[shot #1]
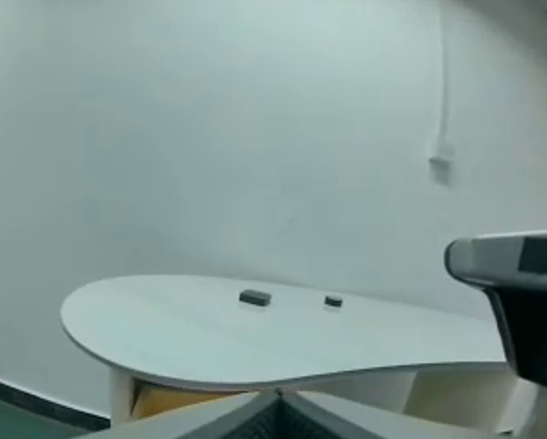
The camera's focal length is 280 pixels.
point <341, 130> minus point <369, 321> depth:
33.6 centimetres
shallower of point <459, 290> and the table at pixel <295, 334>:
the table at pixel <295, 334>
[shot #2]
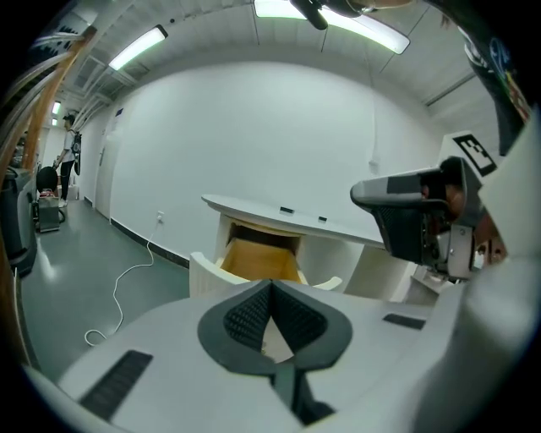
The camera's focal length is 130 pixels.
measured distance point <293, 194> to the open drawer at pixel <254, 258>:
59.3 centimetres
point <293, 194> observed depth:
91.3 centimetres
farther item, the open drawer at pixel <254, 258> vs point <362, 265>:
point <362, 265>
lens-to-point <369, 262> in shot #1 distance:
94.4 centimetres
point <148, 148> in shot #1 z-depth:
92.1 centimetres
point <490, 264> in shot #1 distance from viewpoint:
12.7 centimetres
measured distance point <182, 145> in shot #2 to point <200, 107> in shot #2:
41.7 centimetres
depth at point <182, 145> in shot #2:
95.6 centimetres
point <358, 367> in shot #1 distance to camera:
35.7 centimetres
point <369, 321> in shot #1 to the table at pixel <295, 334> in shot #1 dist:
25.0 centimetres
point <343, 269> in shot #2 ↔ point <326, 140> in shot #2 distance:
103.5 centimetres
